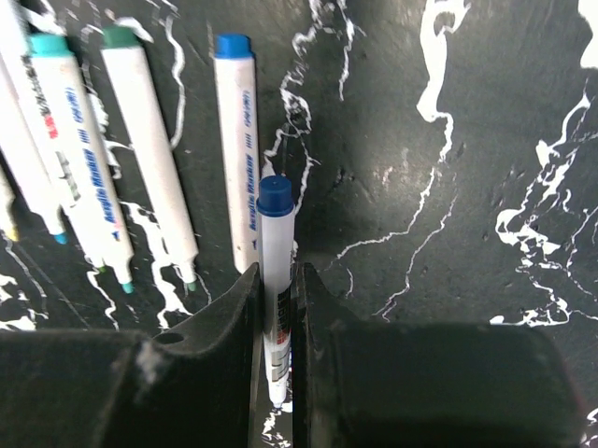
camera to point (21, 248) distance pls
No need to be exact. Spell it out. one hundred eighty millimetres
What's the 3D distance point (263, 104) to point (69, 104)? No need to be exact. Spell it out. seventy-one millimetres
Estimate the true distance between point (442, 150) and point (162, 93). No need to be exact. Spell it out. one hundred seven millimetres
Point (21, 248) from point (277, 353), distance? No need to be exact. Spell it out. one hundred forty millimetres
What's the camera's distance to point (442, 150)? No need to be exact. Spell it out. one hundred thirty-eight millimetres
